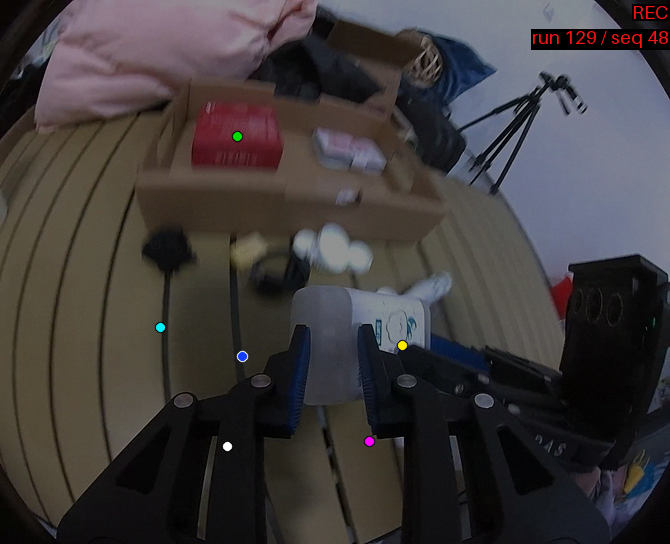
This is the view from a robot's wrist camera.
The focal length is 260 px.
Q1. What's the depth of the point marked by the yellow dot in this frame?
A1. 152 millimeters.

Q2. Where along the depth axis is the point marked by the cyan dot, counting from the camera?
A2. 164 millimeters.

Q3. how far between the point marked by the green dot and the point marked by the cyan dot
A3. 210 millimeters.

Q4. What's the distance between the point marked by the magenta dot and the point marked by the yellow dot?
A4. 106 millimeters.

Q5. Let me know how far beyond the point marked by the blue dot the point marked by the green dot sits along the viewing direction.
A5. 64 millimeters.

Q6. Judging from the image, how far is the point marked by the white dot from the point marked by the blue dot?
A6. 142 millimeters.

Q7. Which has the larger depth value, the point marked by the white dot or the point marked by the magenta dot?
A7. The point marked by the magenta dot.

